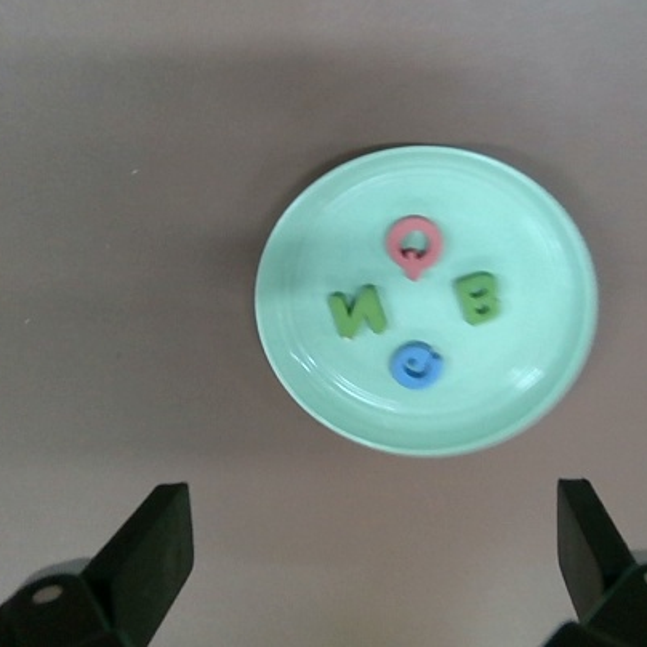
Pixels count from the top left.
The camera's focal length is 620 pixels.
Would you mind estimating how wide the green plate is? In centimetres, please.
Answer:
Around 19.8 cm
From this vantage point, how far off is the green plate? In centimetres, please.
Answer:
Around 39.3 cm
